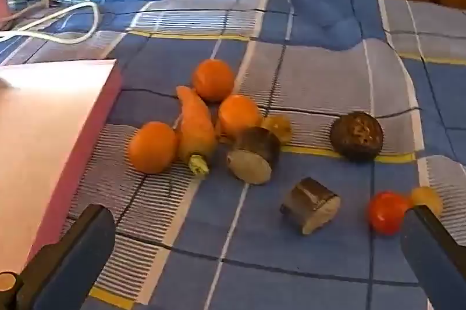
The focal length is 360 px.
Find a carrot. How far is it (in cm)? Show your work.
Location: (198, 136)
Edge pixels: (177, 131), (214, 129)
Apparent size = √((214 − 177)² + (131 − 129)²) = 37 px
True size ≈ 2.9 cm
Distance = focal length × true size / apparent size = 360 × 2.9 / 37 = 28.2 cm
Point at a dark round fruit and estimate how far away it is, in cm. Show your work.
Location: (356, 136)
Edge pixels: (329, 136), (383, 136)
Apparent size = 383 − 329 = 54 px
True size ≈ 4.3 cm
Distance = focal length × true size / apparent size = 360 × 4.3 / 54 = 28.7 cm
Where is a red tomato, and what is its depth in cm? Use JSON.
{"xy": [388, 206], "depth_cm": 21.5}
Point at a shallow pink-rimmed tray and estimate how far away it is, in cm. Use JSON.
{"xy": [3, 164], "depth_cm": 26.8}
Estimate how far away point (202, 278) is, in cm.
20.0
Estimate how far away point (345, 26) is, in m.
0.408
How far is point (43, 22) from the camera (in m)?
0.505
